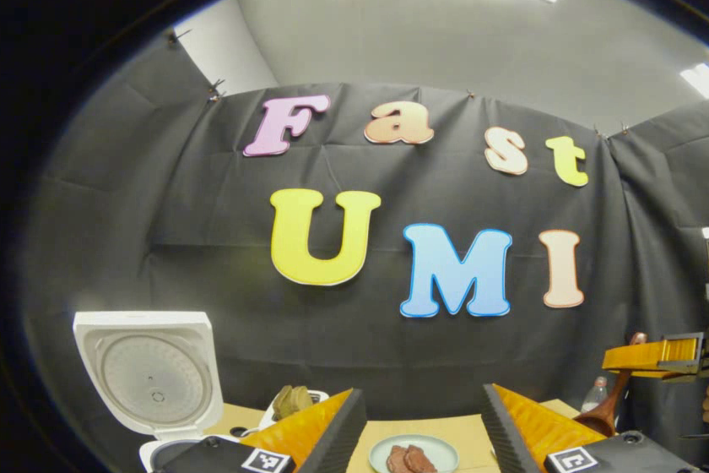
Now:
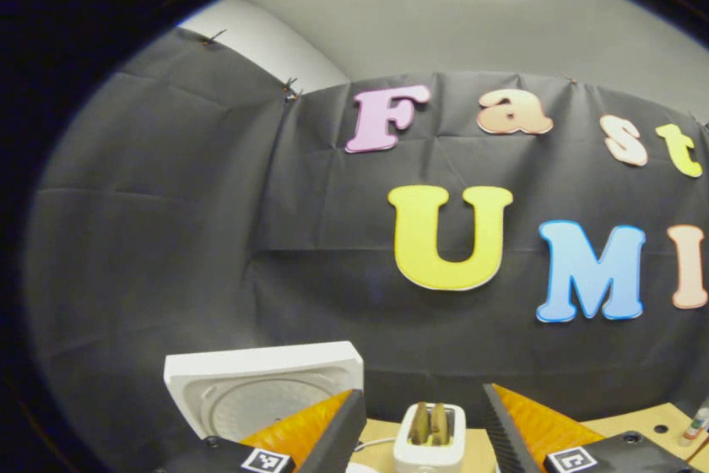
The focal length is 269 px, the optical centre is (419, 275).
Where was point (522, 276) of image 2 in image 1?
[388, 274]
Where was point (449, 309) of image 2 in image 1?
[319, 303]
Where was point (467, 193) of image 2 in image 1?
[339, 197]
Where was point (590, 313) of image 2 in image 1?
[453, 310]
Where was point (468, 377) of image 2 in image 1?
[340, 368]
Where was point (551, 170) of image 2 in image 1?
[425, 177]
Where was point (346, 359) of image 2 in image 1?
[200, 325]
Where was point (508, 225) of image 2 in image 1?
[375, 227]
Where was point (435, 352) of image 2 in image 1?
[306, 345]
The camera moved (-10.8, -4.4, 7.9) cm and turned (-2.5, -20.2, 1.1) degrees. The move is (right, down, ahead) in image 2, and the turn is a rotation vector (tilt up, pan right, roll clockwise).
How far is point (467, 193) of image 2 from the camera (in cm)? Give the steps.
In image 1: (339, 197)
Lens distortion: too large to triangulate
Depth by eye: about 74.1 cm
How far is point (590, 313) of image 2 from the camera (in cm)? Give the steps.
In image 1: (453, 310)
Lens distortion: too large to triangulate
Depth by eye: about 66.6 cm
